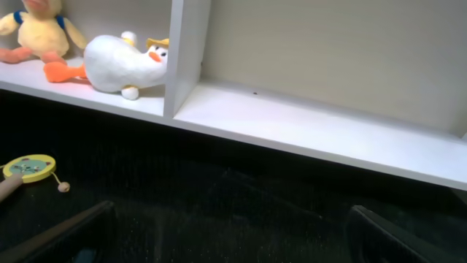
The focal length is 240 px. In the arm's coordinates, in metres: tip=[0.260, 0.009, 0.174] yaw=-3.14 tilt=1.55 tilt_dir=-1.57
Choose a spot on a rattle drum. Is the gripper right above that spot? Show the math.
Rattle drum: at (27, 168)
Going straight down, the gripper lands: below the picture
Error right in the picture: about -0.229 m
Error up in the picture: about 0.153 m
Picture right, in the arm's axes = (cos(yaw), sin(yaw)) = (cos(-3.14), sin(-3.14)) = (-1.000, -0.002)
Picture up, in the arm's axes = (-sin(yaw), cos(yaw)) = (0.002, -1.000)
Move = error right * picture right + error up * picture up = -0.229 * (-1.000, -0.002) + 0.153 * (0.002, -1.000) = (0.229, -0.153) m
New position = tip + move = (0.260, 0.009) + (0.229, -0.153) = (0.489, -0.144) m
Distance to move = sqrt(0.229^2 + (-0.153)^2) = 0.275 m
Lined up (within 0.02 m)? 0.275 >= 0.02, so no
